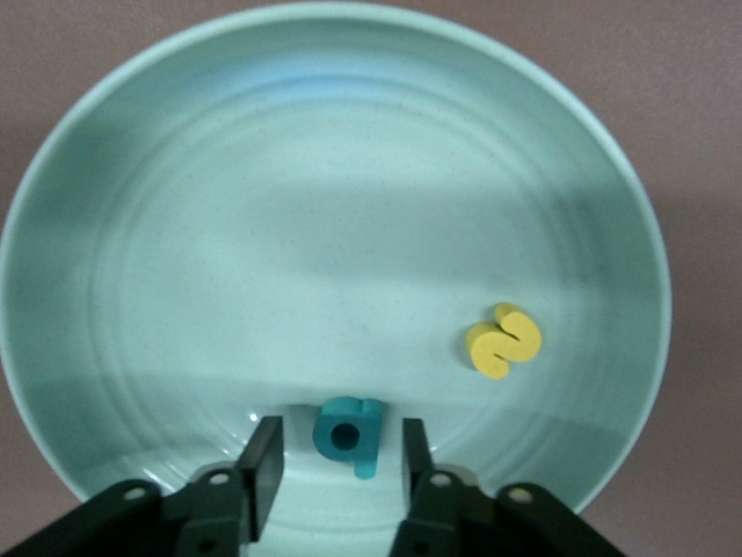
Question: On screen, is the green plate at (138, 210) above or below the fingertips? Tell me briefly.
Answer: In the image, the green plate at (138, 210) is above the fingertips.

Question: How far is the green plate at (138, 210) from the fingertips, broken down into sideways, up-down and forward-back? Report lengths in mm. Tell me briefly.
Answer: Approximately 60 millimetres to the left, 84 millimetres up and 20 millimetres back.

